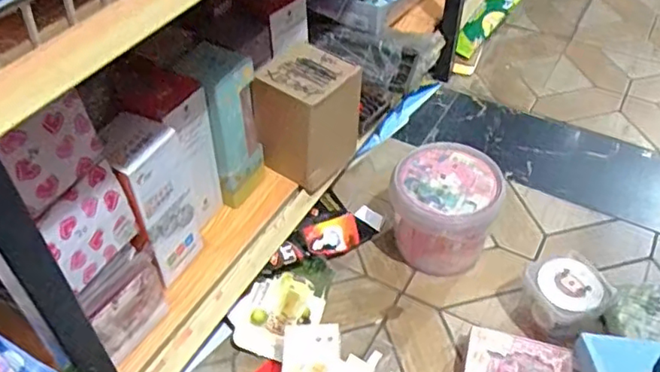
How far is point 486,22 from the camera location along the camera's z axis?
1.198 metres

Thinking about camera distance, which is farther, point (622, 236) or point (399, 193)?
point (622, 236)

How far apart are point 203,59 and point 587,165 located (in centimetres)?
67.1

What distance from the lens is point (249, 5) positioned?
0.713 meters

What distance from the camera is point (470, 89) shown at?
1.140 m

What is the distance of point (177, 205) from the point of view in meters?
0.661

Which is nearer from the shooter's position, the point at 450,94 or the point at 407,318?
the point at 407,318

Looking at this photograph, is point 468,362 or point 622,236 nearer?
point 468,362

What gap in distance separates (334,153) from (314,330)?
0.244 meters

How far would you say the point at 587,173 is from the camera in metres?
0.989

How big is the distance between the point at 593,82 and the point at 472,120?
0.278m

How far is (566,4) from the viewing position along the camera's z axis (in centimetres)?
132.8

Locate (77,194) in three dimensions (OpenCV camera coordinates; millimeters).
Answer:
(-230, 8, 537)

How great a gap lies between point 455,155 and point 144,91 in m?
0.432

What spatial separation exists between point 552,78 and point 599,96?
0.094 meters

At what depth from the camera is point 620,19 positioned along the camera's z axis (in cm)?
128.3

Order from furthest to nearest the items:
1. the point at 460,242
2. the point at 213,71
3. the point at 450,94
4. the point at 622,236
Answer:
1. the point at 450,94
2. the point at 622,236
3. the point at 460,242
4. the point at 213,71

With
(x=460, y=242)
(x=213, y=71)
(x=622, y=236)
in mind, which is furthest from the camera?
(x=622, y=236)

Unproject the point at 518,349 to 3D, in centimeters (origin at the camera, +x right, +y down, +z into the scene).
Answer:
(23.2, 20.1, 72.7)

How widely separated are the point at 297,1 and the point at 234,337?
0.444 meters

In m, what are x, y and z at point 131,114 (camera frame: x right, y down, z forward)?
(-0.216, -0.077, 0.641)

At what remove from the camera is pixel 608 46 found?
1227 millimetres

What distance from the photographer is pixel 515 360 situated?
2.353 ft
